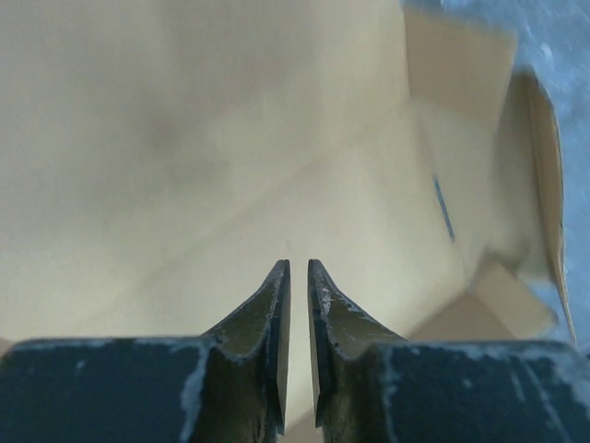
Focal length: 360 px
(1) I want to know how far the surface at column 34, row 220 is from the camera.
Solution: 16.7 centimetres
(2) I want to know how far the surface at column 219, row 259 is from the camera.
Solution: 21.0 centimetres
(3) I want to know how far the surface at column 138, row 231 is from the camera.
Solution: 18.7 centimetres
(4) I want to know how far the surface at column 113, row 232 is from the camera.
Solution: 18.3 centimetres
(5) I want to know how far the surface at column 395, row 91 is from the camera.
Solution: 21.4 centimetres
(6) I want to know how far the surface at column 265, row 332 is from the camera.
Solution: 7.7 centimetres
